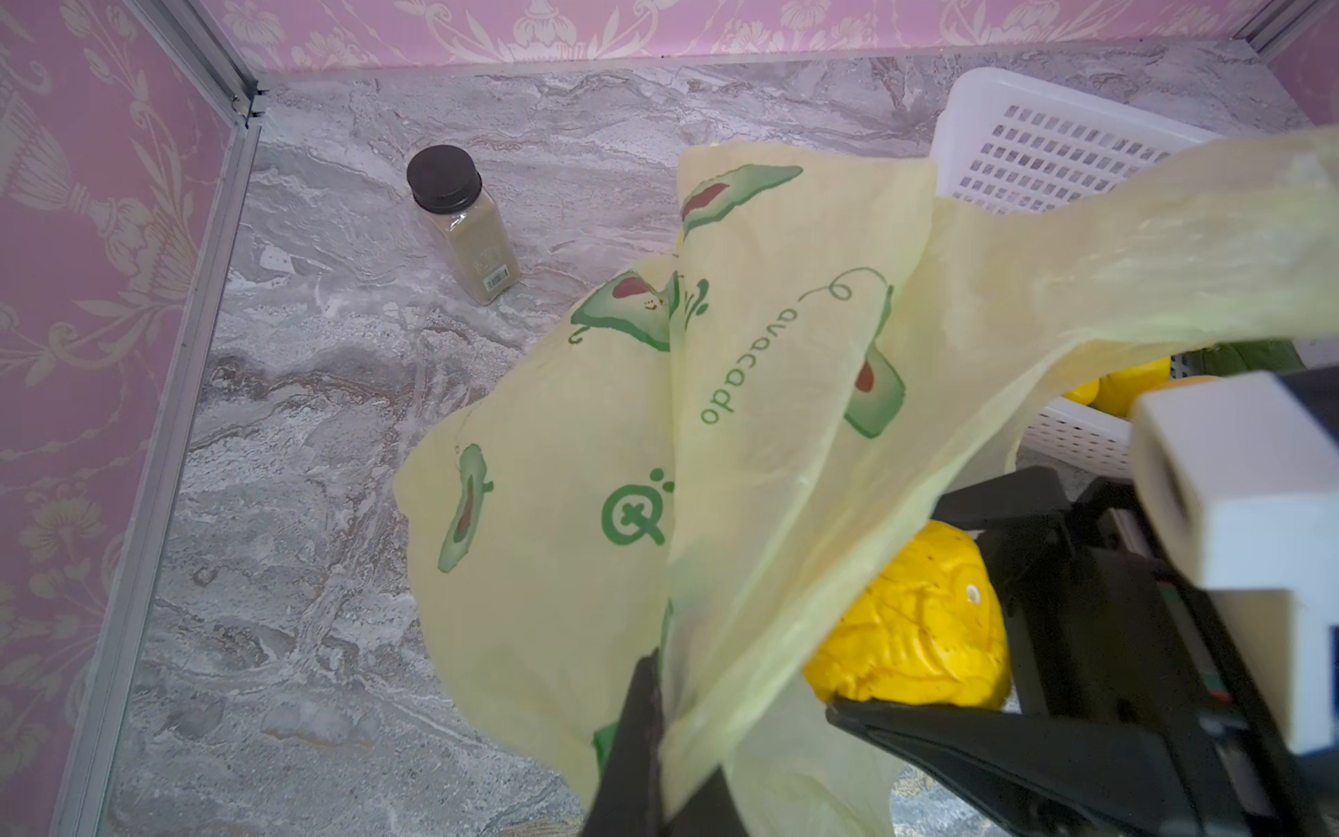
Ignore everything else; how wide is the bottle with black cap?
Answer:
Roughly 0.039 metres.
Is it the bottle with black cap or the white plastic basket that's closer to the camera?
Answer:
The bottle with black cap.
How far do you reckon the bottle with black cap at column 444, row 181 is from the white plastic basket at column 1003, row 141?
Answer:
Roughly 0.441 metres.
